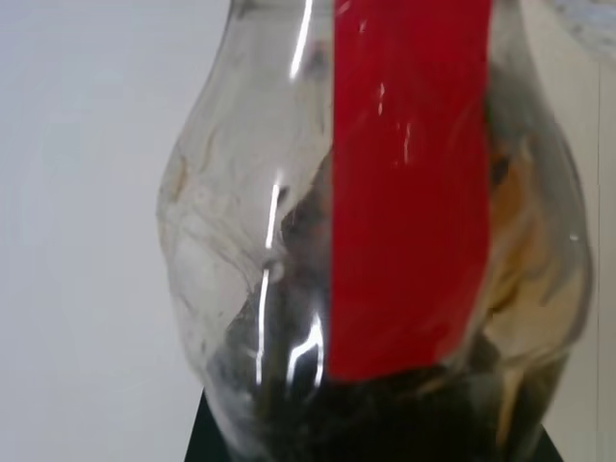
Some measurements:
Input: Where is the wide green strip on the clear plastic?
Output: The wide strip is red, not green.
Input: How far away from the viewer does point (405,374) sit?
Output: 6.2 centimeters
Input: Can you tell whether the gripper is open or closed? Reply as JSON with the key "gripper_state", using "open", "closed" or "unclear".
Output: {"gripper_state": "unclear"}
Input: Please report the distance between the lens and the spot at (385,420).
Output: 5.7 centimeters
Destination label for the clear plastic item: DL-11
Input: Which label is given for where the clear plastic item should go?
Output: The clear plastic item should go to DL-11.
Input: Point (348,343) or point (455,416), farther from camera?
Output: point (348,343)
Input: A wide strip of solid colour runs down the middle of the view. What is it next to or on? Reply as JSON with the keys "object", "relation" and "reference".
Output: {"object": "wide coloured strip", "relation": "on", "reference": "shiny clear plastic"}
